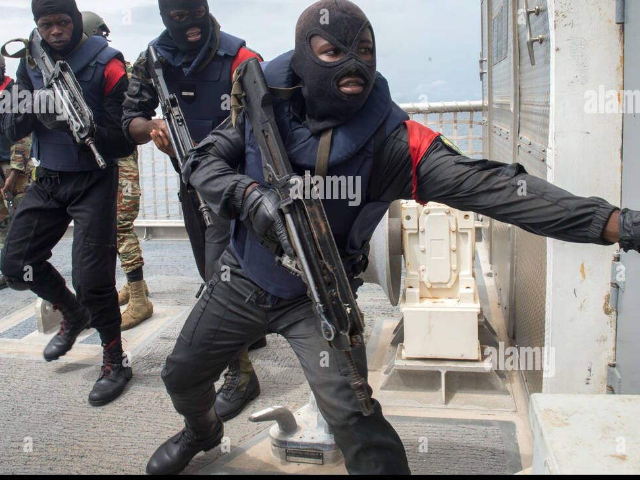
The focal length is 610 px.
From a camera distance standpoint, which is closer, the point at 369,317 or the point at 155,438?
the point at 155,438

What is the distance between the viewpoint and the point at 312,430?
9.13 feet

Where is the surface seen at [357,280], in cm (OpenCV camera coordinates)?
(15, 16, 240)

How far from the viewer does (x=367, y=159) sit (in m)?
2.06

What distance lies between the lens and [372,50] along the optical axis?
2081mm

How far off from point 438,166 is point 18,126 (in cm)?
250

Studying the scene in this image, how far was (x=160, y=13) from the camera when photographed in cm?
315

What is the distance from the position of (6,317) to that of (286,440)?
301cm

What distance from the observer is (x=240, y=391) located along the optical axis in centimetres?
330

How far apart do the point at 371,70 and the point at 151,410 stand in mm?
2215

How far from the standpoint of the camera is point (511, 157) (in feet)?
12.0

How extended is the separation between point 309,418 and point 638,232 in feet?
5.71

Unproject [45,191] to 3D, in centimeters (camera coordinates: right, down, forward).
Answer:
(-153, -27, 341)

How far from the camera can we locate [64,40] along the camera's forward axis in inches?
131

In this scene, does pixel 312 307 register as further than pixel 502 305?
No

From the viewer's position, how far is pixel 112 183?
3.49 meters

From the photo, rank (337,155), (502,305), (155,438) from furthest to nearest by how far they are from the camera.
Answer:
(502,305) → (155,438) → (337,155)

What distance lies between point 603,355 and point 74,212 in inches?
108

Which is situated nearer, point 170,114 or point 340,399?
point 340,399

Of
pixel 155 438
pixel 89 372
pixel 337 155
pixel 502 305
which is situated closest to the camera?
pixel 337 155

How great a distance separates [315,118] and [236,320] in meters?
0.81

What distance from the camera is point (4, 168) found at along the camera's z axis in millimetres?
5377

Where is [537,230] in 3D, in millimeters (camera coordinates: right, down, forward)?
(668, -29, 1866)
